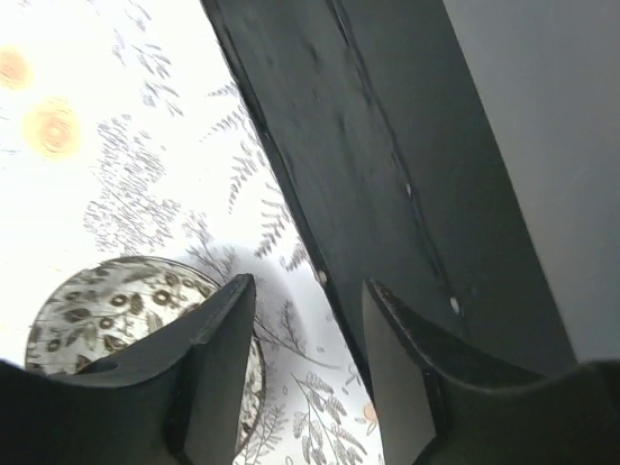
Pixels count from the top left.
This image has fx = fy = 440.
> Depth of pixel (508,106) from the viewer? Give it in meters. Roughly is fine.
Around 0.25 m.
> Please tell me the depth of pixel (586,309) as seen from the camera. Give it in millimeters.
Around 260 mm.
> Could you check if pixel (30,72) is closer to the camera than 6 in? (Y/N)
N.
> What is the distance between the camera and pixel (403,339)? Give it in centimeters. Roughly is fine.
Around 9 cm.
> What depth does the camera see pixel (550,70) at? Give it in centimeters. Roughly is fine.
Around 25 cm.
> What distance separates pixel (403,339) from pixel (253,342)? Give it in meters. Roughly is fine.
Around 0.18 m.
